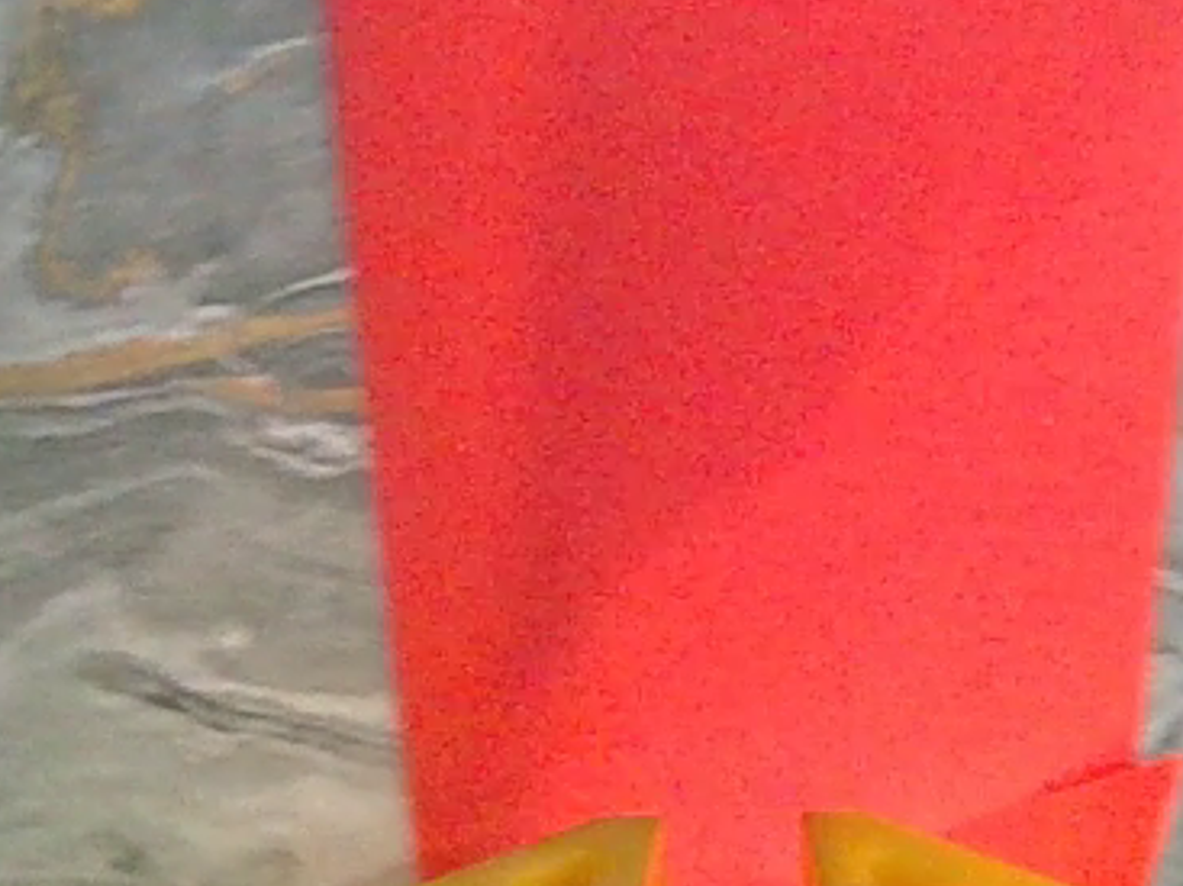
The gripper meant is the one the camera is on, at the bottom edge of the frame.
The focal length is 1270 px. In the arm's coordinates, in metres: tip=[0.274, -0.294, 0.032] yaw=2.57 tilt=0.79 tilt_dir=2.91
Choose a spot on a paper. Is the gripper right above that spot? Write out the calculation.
Paper: pixel (759, 278)
Spot straight below the gripper: (593, 803)
Offset right in the picture ≈ 0.018 m
Offset up in the picture ≈ 0.042 m
Picture right, in the arm's axes = (cos(yaw), sin(yaw)) = (cos(2.57), sin(2.57)) = (-0.841, 0.541)
Picture up, in the arm's axes = (-sin(yaw), cos(yaw)) = (-0.541, -0.841)
Move = offset right × picture right + offset up × picture up = 0.018 × (-0.841, 0.541) + 0.042 × (-0.541, -0.841) = (-0.038, -0.026) m
Goal = tip + move = (0.274, -0.294) + (-0.038, -0.026) = (0.236, -0.320) m
Distance to move = √((-0.038)² + (-0.026)²) = 0.046 m
Lined up (within 0.02 m)? 0.046 ≥ 0.02, so no
